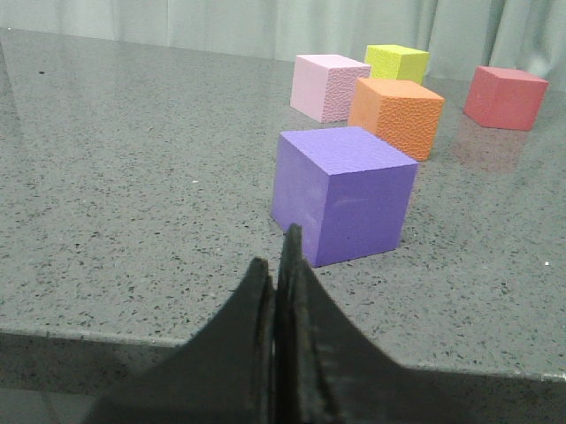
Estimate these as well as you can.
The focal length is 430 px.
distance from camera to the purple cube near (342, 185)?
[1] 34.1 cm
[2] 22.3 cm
2

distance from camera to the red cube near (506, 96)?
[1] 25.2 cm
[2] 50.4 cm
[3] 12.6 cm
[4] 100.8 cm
2

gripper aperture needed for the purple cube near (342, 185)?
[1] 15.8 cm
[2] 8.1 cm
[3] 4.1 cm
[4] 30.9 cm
2

